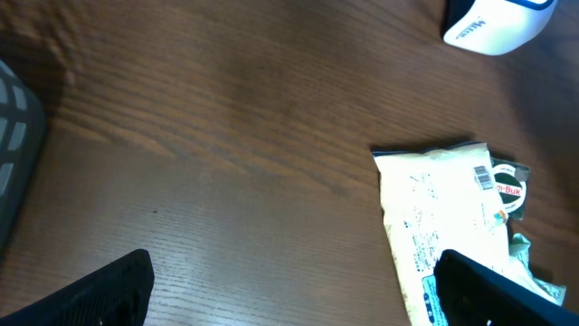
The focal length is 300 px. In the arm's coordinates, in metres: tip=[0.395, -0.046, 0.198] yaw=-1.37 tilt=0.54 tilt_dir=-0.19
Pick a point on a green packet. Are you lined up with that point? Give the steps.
Green packet: at (511, 173)
Where the gripper would land: (244, 204)
Gap right in the image ≈ 0.299 m
Gap up in the image ≈ 0.033 m
Image right, in the arm's axes = (cos(yaw), sin(yaw)) = (cos(-1.37), sin(-1.37)) = (0.199, -0.980)
Image up, in the arm's axes = (-sin(yaw), cos(yaw)) = (0.980, 0.199)
Move = gap right × image right + gap up × image up = 0.299 × (0.199, -0.980) + 0.033 × (0.980, 0.199) = (0.092, -0.286) m
New position = tip + move = (0.395, -0.046) + (0.092, -0.286) = (0.487, -0.332) m
Distance to move = √(0.092² + (-0.286)²) = 0.300 m
Lined up (within 0.02 m)? 0.300 ≥ 0.02, so no
